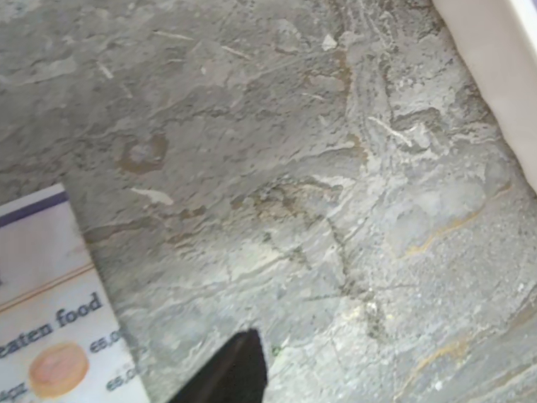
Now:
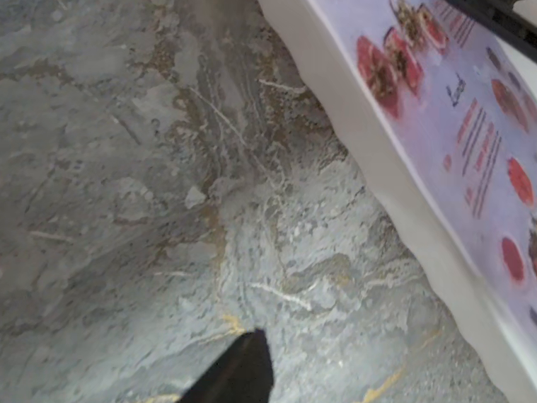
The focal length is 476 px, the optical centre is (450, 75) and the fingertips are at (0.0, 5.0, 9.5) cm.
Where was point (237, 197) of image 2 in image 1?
[358, 49]
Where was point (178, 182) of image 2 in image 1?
[318, 29]
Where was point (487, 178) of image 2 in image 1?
out of view
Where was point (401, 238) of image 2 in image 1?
[484, 99]
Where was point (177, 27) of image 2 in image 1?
out of view
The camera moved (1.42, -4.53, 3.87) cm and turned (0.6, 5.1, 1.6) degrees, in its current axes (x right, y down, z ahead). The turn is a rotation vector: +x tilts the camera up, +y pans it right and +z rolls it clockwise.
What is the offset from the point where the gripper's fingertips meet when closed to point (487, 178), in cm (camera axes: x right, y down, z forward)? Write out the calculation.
Match in image 1: out of view, so can't triangulate
Depth by eye ≈ 14.6 cm
Right of the camera ≈ 1.2 cm
Down from the camera ≈ 2.9 cm
From the fingertips = (right, down, depth) - fingertips = (1.2, 2.9, 14.6) - (0.0, 5.0, 9.5) = (1.2, -2.1, 5.1) cm
Between the fingers? no
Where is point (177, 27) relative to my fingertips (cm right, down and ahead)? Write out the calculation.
Match in image 1: out of view, so can't triangulate
Depth by eye ≈ 15.6 cm
Right of the camera = (x - centre x) * depth / focal length = (177 - 450) * 15.6 / 476 = -8.9 cm
Down from the camera = (y - centre y) * depth / focal length = (27 - 75) * 15.6 / 476 = -1.6 cm
From the fingertips = (right, down, depth) - fingertips = (-8.9, -1.6, 15.6) - (0.0, 5.0, 9.5) = (-8.9, -6.6, 6.1) cm
Between the fingers? no
